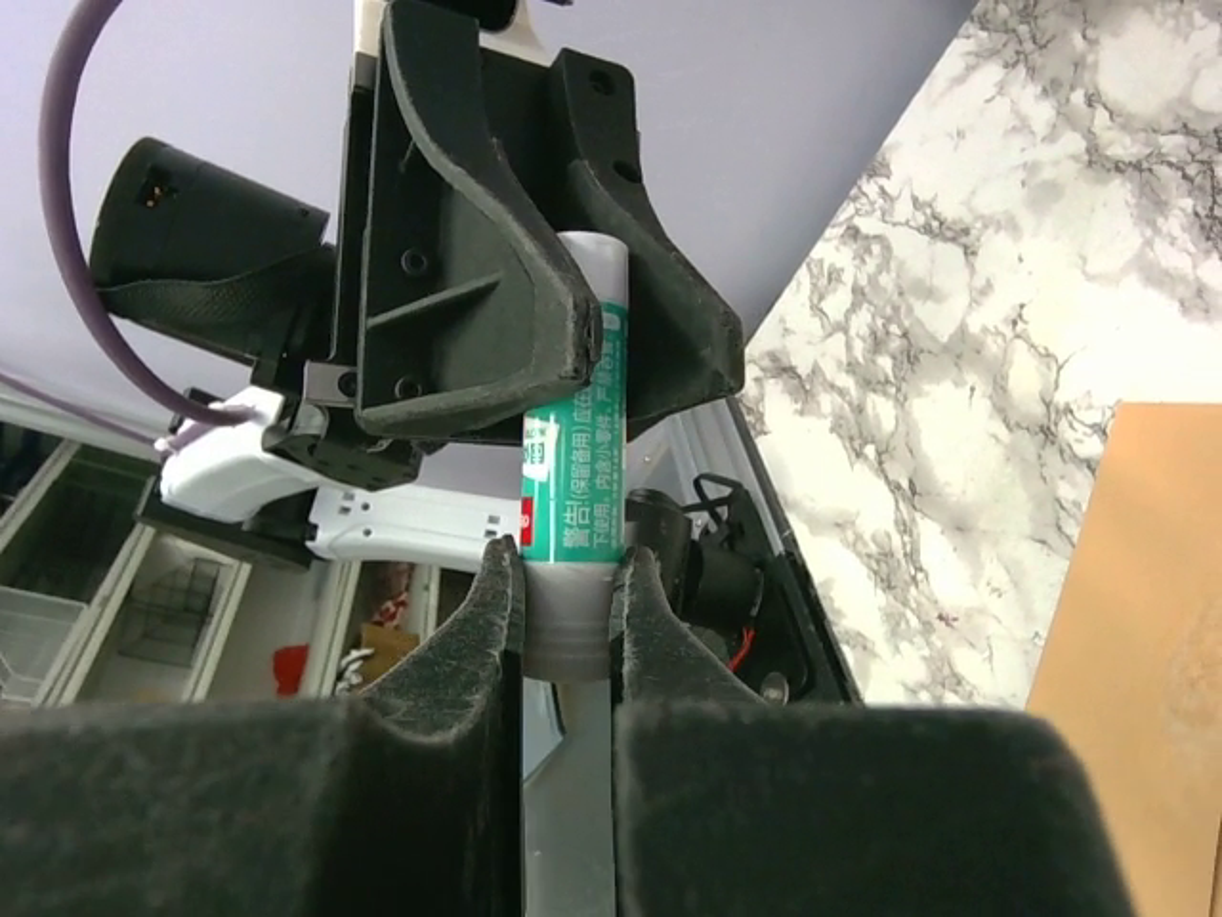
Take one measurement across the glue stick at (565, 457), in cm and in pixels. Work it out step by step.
Real size ≈ 1.7 cm
Edges: (523, 457), (622, 459)
Size in pixels = √((622 - 523)² + (459 - 457)²) = 99 px
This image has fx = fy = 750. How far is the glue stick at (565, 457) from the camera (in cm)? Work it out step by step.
Depth = focal length × real size / size in pixels = 750 × 1.7 / 99 = 12.9 cm
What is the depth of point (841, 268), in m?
0.615
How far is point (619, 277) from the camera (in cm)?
13.5
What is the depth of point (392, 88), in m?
0.173
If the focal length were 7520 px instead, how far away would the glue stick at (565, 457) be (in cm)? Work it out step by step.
Depth = focal length × real size / size in pixels = 7520 × 1.7 / 99 = 129.1 cm
